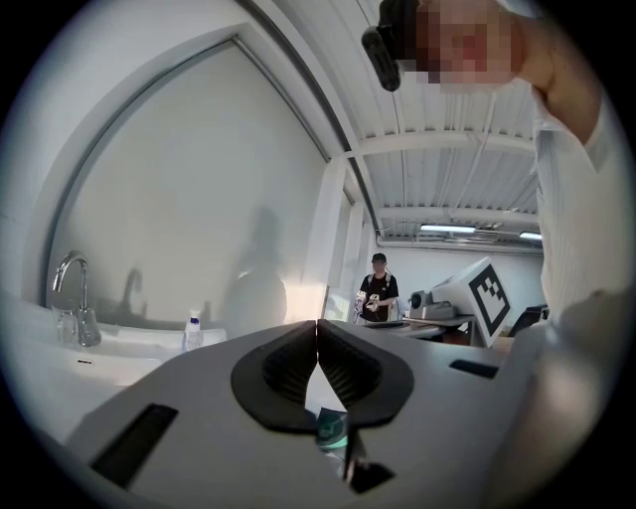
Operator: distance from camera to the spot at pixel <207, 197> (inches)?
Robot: It's about 22.4 in away.
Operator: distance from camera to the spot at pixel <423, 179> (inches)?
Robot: It's about 69.2 in away.
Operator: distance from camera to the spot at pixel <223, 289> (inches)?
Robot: It's about 26.4 in away.
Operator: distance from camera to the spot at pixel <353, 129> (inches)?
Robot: It's about 51.4 in away.
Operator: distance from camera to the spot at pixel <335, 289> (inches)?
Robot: It's about 78.5 in away.
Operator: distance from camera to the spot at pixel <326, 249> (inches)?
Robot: It's about 51.8 in away.
